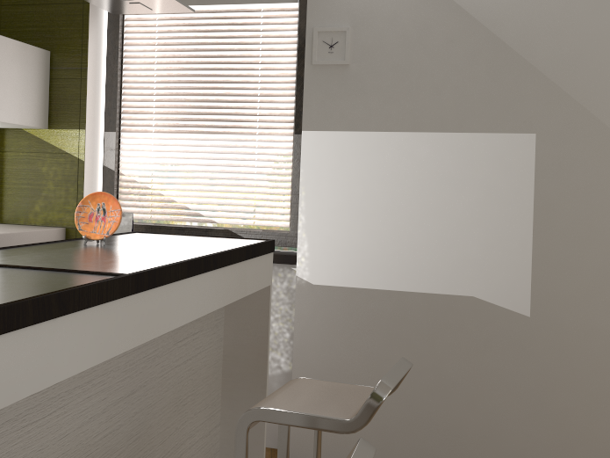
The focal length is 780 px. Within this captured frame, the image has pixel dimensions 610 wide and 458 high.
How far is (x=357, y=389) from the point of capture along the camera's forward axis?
248 cm

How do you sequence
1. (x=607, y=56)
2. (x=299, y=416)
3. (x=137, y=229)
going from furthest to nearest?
(x=137, y=229) → (x=607, y=56) → (x=299, y=416)

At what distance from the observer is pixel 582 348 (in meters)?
3.63

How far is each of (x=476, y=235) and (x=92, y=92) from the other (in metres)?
2.22

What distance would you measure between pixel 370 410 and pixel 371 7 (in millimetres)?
2256

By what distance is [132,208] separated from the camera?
441 cm

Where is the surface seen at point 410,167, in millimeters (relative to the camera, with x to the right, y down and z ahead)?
(501, -295, 3756)

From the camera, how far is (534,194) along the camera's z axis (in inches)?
143

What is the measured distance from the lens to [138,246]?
2.80 meters

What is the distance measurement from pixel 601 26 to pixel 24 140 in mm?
3037

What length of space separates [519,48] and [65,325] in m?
2.69

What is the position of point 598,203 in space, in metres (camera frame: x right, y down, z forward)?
(1.31, -0.12, 3.59)

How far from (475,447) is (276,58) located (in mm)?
12198

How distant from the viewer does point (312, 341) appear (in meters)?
3.90

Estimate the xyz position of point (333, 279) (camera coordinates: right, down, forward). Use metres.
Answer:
(0.14, 0.25, 3.86)

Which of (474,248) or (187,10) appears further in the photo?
(474,248)

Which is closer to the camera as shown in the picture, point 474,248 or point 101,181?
point 474,248

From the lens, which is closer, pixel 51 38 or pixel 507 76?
pixel 507 76

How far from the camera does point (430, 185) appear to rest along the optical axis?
3.74m

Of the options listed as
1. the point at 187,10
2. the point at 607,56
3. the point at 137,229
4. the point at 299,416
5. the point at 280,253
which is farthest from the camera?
the point at 137,229

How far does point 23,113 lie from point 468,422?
2726 millimetres

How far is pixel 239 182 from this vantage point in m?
4.27

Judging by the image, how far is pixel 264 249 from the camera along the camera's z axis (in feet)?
10.6
